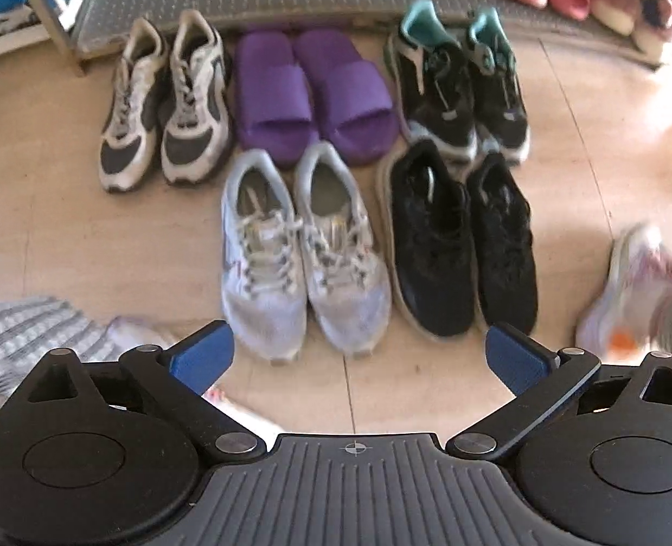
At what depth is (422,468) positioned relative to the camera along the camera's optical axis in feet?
0.192

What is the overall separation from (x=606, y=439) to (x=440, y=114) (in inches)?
19.70

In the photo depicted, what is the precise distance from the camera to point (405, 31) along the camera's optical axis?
487mm

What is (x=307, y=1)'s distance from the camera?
51.5 centimetres

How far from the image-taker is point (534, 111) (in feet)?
1.860

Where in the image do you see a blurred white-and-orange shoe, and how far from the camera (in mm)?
(628, 287), 437 mm

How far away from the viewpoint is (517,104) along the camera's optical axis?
0.495 meters

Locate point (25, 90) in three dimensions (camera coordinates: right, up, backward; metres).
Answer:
(-0.565, 0.304, -0.512)

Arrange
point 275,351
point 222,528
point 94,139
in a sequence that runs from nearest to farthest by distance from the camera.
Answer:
1. point 222,528
2. point 275,351
3. point 94,139

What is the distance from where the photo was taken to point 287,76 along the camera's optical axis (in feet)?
1.502

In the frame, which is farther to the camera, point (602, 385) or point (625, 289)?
point (625, 289)

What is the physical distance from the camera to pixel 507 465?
0.204 feet

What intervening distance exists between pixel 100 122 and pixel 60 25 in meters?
0.174

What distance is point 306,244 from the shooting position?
41.9 cm

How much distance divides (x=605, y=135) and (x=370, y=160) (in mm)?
449

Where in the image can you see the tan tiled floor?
[26,229]

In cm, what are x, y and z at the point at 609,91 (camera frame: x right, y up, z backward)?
(53.2, 34.3, -60.1)

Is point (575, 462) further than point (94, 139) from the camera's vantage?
No

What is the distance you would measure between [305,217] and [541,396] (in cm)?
36.4
